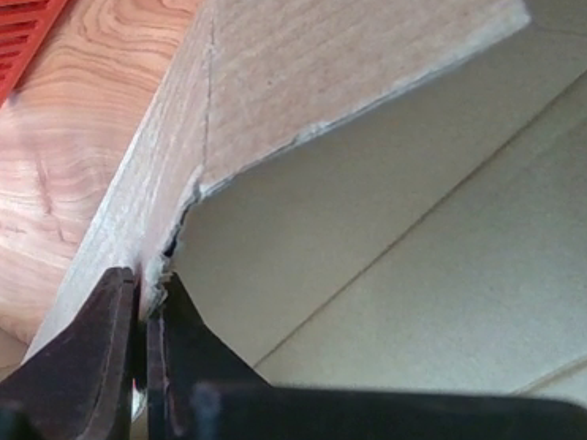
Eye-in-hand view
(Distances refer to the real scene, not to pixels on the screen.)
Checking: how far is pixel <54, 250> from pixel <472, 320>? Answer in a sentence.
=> Pixel <54, 250> and pixel <472, 320> are 27.8 centimeters apart.
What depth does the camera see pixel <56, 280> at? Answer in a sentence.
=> Pixel <56, 280> has a depth from the camera of 40.6 centimeters.
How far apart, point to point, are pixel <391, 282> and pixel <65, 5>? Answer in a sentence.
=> The distance from pixel <391, 282> to pixel <65, 5> is 22.6 centimeters.
